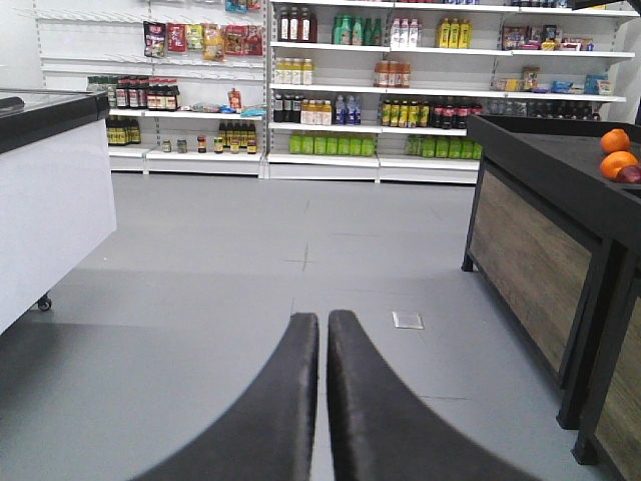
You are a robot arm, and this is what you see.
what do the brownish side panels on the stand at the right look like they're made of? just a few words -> wood, or a wood-look finish
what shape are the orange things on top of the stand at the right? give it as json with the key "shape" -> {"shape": "round"}
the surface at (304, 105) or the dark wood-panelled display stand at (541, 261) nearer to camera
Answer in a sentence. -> Of the two, the surface at (304, 105) and the dark wood-panelled display stand at (541, 261), the one nearest the camera is the dark wood-panelled display stand at (541, 261).
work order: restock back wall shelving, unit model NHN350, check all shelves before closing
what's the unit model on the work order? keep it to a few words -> NHN350
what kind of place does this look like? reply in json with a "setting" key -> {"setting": "grocery store"}
